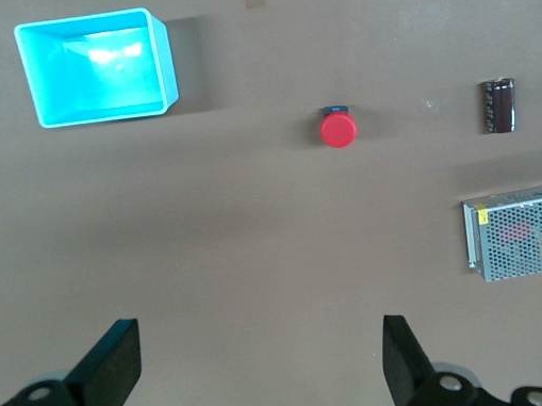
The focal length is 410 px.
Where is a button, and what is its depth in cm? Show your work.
Pixel: (339, 128)
Edge pixels: (319, 126), (356, 126)
Apparent size = 356 - 319 = 37 px
True size ≈ 3.9 cm
Depth = focal length × true size / apparent size = 410 × 3.9 / 37 = 43.2 cm
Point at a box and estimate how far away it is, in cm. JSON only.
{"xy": [95, 67], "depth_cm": 50.1}
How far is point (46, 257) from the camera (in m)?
0.57
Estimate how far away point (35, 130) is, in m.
0.52
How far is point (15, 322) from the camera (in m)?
0.60
